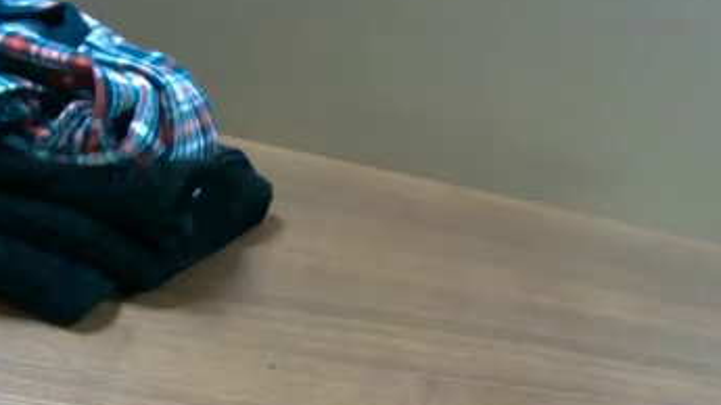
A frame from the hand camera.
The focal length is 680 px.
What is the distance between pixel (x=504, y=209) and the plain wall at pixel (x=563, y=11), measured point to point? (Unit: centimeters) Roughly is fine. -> 17 centimeters
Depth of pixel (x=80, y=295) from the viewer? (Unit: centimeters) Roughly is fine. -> 36 centimeters
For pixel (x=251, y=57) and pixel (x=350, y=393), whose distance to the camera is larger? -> Pixel (x=251, y=57)
